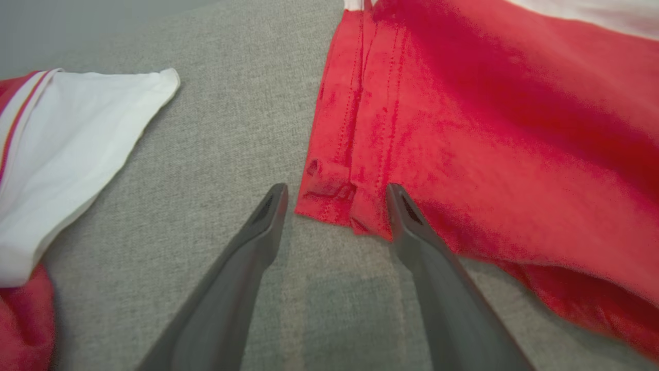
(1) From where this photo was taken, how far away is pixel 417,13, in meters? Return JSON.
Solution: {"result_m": 0.127}
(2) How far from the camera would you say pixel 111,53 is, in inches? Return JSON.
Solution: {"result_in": 7.3}
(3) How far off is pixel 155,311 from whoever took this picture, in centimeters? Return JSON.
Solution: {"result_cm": 9.7}
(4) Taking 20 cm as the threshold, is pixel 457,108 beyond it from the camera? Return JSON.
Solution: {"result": false}
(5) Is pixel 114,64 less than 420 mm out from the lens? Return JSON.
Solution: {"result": true}
